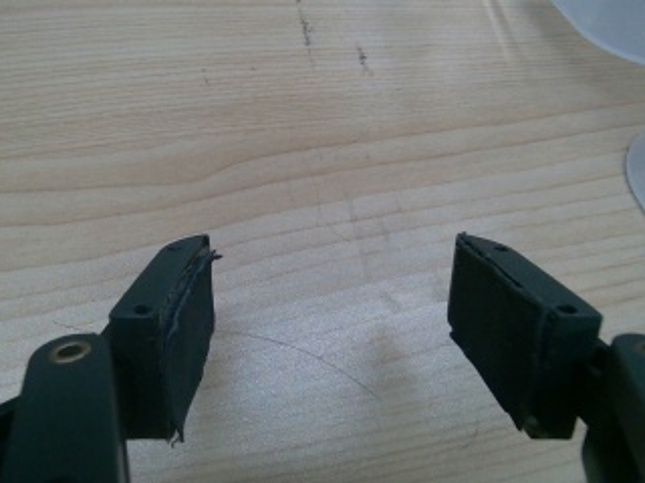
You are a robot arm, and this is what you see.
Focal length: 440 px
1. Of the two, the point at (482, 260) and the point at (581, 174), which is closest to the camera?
The point at (482, 260)
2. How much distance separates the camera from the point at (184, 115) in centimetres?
15.5 centimetres
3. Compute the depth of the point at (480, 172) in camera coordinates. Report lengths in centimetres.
16.0 centimetres
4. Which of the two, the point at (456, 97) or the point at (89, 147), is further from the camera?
The point at (456, 97)
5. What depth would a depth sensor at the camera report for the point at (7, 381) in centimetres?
10.9 centimetres
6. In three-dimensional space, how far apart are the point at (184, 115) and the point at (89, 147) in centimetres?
3.5 centimetres
